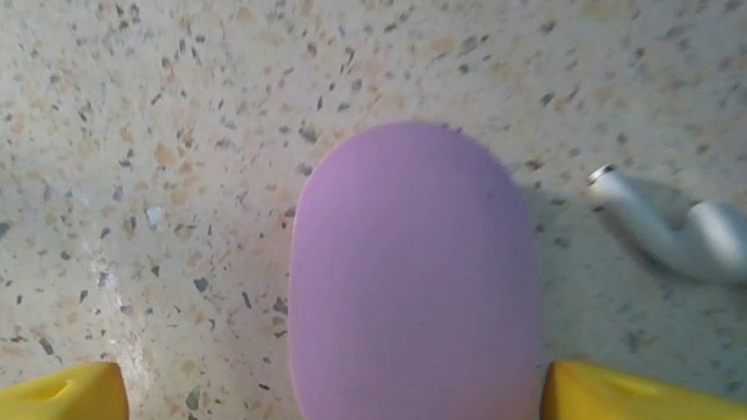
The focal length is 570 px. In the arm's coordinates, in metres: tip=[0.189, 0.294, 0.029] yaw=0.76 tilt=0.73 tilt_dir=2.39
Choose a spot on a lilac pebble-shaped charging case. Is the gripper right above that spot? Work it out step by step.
Lilac pebble-shaped charging case: at (413, 299)
Going straight down, the gripper lands at: (332, 391)
Error right in the image ≈ 0.013 m
Error up in the image ≈ 0.014 m
Image right, in the arm's axes = (cos(yaw), sin(yaw)) = (cos(0.76), sin(0.76)) = (0.725, 0.689)
Image up, in the arm's axes = (-sin(yaw), cos(yaw)) = (-0.689, 0.725)
Move = error right × image right + error up × image up = 0.013 × (0.725, 0.689) + 0.014 × (-0.689, 0.725) = (0.000, 0.019) m
New position = tip + move = (0.189, 0.294) + (0.000, 0.019) = (0.189, 0.313) m
Distance to move = √(0.000² + 0.019²) = 0.019 m
Lined up (within 0.02 m)? 0.019 < 0.02, so yes
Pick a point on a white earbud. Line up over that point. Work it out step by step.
White earbud: at (726, 245)
Going straight down, the gripper lands at: (332, 391)
Error right in the image ≈ 0.073 m
Error up in the image ≈ 0.024 m
Image right, in the arm's axes = (cos(yaw), sin(yaw)) = (cos(0.76), sin(0.76)) = (0.725, 0.689)
Image up, in the arm's axes = (-sin(yaw), cos(yaw)) = (-0.689, 0.725)
Move = error right × image right + error up × image up = 0.073 × (0.725, 0.689) + 0.024 × (-0.689, 0.725) = (0.036, 0.068) m
New position = tip + move = (0.189, 0.294) + (0.036, 0.068) = (0.225, 0.362) m
Distance to move = √(0.036² + 0.068²) = 0.077 m
Lined up to begin with (within 0.02 m)? 0.077 ≥ 0.02, so no
